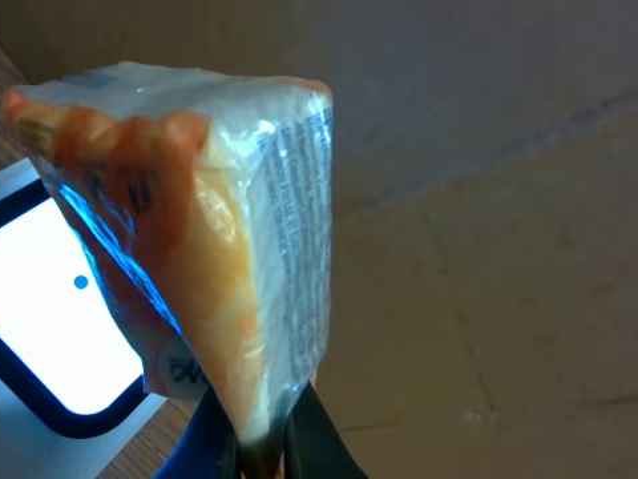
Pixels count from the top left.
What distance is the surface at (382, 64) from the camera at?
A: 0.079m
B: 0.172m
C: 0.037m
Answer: B
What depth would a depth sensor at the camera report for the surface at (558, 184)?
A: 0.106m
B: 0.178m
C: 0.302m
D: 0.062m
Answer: B
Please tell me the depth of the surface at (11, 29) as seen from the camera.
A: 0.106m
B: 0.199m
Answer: B
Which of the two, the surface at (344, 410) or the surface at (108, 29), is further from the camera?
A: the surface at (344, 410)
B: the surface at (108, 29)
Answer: A
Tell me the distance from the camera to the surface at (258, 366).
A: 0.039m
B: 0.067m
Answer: B
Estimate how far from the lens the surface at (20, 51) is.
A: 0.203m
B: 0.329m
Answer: A
